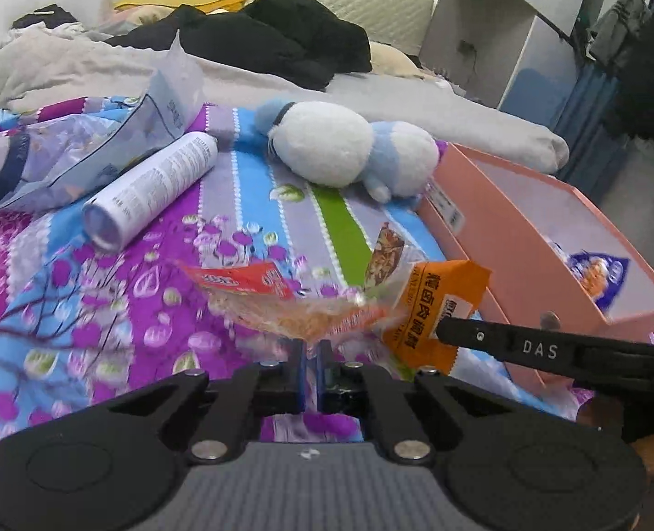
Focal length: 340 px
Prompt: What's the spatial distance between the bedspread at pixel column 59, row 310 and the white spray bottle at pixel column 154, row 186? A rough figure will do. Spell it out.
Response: One hundred fifty-four millimetres

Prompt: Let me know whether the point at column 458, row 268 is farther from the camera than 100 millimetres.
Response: Yep

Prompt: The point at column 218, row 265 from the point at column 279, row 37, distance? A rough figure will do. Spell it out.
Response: Six hundred eleven millimetres

